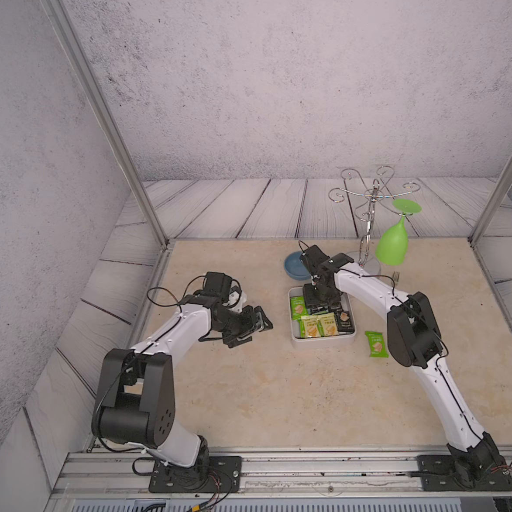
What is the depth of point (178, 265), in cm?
117.3
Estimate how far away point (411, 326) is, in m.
0.67
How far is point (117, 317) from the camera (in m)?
0.98
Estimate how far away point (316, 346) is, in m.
0.95
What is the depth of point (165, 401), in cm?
46.5
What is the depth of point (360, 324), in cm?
100.8
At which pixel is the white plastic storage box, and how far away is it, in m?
(347, 340), 0.955 m
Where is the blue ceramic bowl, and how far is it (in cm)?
(295, 266), 113.6 cm
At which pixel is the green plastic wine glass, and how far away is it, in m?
(392, 250), 0.905 m
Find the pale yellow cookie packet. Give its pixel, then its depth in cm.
(327, 323), 97.1 cm
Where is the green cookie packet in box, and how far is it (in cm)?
(298, 305), 101.2 cm
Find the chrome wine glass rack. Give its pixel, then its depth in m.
(371, 195), 0.905 m
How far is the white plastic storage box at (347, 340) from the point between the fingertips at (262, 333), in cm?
24.9
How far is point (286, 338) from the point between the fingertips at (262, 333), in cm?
10.4
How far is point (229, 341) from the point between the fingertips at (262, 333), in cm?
10.8
